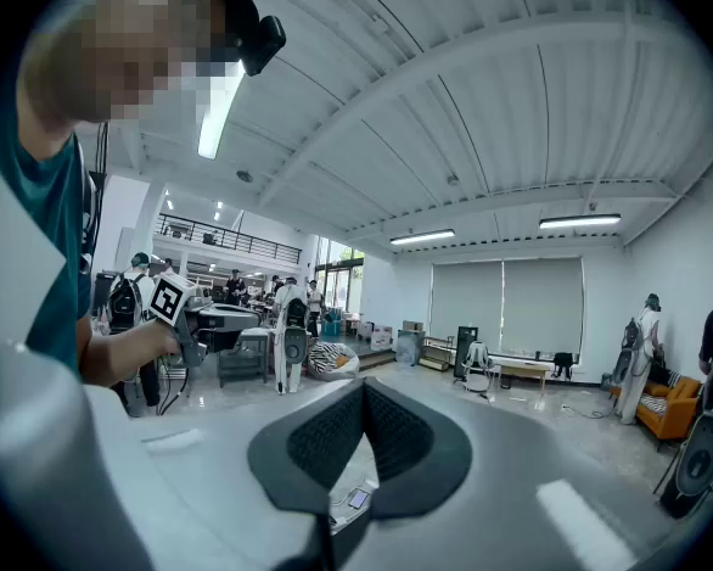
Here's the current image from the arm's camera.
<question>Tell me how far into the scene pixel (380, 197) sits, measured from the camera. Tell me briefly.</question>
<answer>Close to 2.71 metres.</answer>
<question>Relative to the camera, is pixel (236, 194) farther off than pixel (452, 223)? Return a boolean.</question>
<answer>False</answer>
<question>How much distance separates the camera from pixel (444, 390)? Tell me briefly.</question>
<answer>2.62 metres from the camera.</answer>
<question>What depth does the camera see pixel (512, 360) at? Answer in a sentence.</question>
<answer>The camera is 2.74 metres from pixel (512, 360).</answer>
